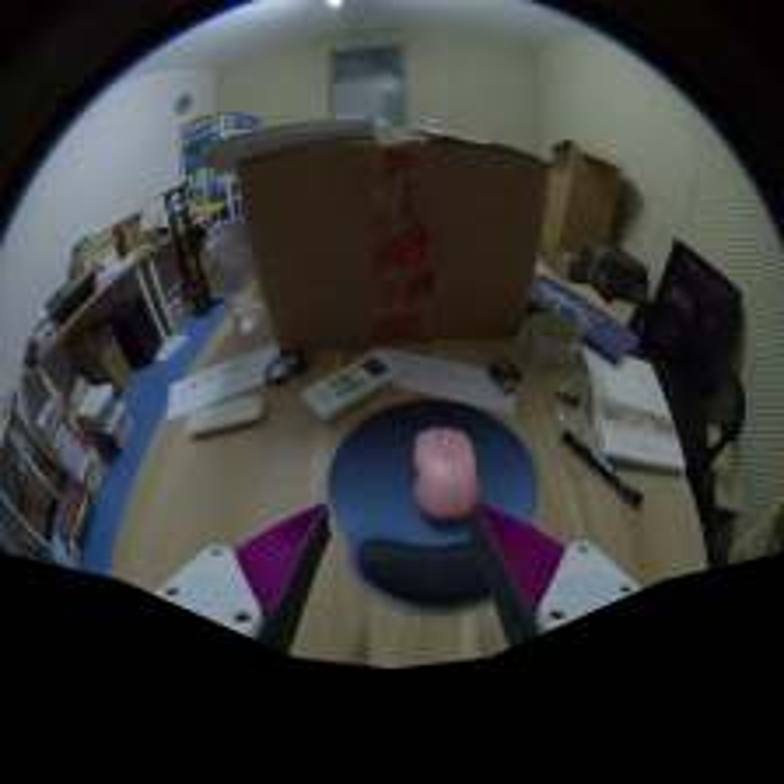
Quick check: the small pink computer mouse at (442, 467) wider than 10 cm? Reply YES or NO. NO.
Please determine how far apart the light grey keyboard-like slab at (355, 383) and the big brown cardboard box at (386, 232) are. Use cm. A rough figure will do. Roughly 20 cm.
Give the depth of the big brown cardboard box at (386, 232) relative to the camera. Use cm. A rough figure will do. Roughly 35 cm.
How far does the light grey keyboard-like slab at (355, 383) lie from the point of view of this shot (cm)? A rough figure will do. Roughly 40 cm.
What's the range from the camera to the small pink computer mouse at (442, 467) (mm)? Roughly 281 mm.
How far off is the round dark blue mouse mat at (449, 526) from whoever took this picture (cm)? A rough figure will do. Roughly 27 cm.
